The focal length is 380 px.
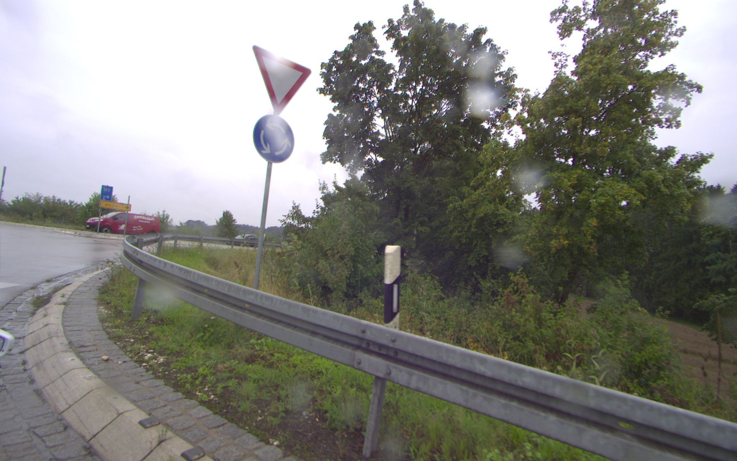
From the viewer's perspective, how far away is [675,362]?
5269 millimetres

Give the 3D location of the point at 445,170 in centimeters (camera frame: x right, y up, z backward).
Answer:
(328, 294, -1650)

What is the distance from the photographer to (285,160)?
198 inches

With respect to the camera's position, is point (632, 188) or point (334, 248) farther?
point (334, 248)

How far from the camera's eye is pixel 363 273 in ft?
31.6

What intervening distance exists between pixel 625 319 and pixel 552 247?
5.95 ft

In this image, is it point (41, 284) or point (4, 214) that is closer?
point (41, 284)

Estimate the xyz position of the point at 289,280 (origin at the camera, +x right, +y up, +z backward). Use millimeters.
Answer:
(-2220, -1038, -10422)

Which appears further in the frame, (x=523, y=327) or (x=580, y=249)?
(x=580, y=249)

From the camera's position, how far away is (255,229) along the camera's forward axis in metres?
57.8

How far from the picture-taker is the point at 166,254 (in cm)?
1245

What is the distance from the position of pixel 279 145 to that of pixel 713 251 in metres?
101

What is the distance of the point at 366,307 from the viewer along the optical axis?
909cm

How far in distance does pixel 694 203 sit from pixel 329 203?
32.4 feet

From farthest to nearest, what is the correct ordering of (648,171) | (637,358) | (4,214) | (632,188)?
(4,214) → (648,171) → (632,188) → (637,358)

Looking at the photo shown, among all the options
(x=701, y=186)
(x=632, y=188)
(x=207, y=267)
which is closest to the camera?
(x=632, y=188)

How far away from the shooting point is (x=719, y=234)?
34.7 feet

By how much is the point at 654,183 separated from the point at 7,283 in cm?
1151

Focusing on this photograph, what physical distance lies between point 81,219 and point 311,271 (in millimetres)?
38540

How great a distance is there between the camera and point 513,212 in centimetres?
1400

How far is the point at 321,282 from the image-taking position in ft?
29.0

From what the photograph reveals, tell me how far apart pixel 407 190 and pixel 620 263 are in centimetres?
917

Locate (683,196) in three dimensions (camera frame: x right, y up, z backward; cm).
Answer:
(563, 78, -682)
